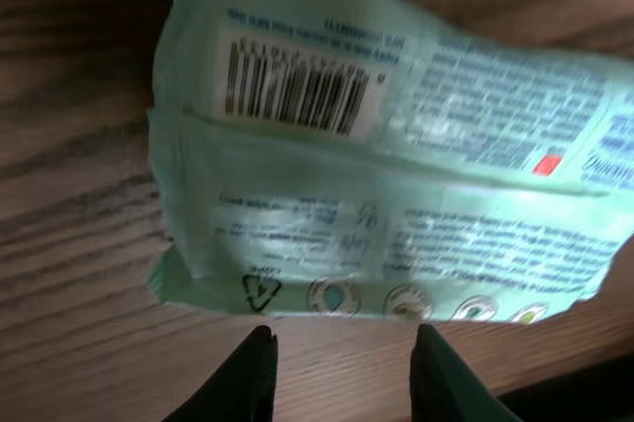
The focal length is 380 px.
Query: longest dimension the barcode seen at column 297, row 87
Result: 3 centimetres
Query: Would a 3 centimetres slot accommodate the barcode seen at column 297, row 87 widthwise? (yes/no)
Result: Yes
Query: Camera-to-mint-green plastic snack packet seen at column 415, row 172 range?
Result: 8 centimetres
